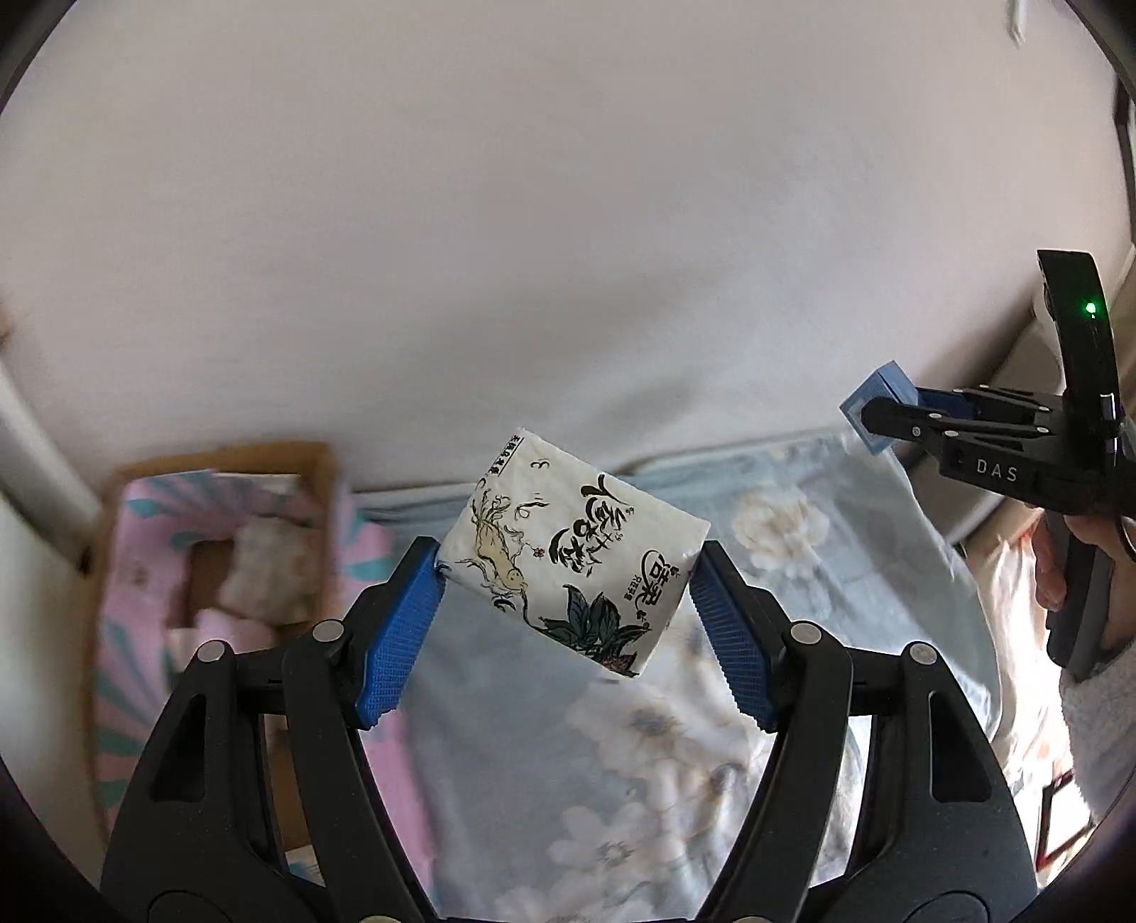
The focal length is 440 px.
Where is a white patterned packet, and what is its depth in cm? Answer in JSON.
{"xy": [569, 549], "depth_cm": 10.6}
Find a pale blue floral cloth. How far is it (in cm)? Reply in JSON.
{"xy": [581, 793], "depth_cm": 24.1}
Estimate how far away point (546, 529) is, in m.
0.108
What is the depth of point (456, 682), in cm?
28.3
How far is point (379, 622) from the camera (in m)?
0.075
